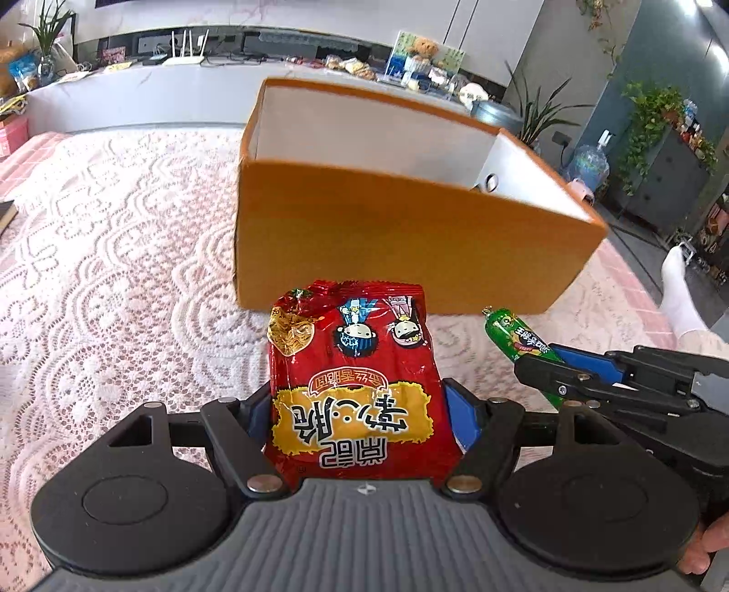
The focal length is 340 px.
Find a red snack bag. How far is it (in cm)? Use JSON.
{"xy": [360, 408], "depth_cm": 12.3}
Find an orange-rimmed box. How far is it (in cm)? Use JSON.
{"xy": [355, 183], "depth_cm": 16.9}
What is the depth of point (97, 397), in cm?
15.5
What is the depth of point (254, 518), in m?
0.051
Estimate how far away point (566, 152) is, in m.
2.017
